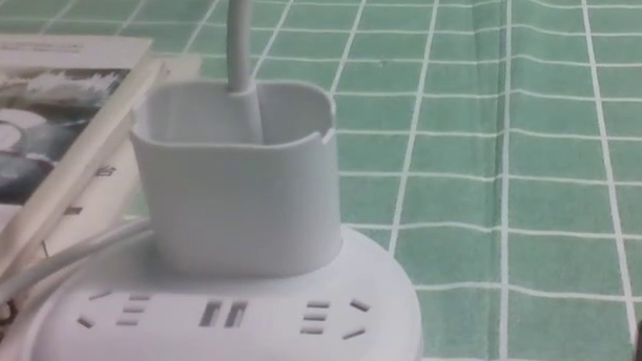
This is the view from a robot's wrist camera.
* **distance from camera to the spot at pixel (37, 145) (inches):** 17
* **the spot at pixel (301, 68) farther than the spot at pixel (110, 212) by (inches):** 5
* **larger camera distance the spot at pixel (366, 27) or the spot at pixel (589, 111):** spot at pixel (366, 27)
* **depth of the spot at pixel (315, 204) (inches):** 13
* **the spot at pixel (467, 207) distance from viewpoint (inches):** 17
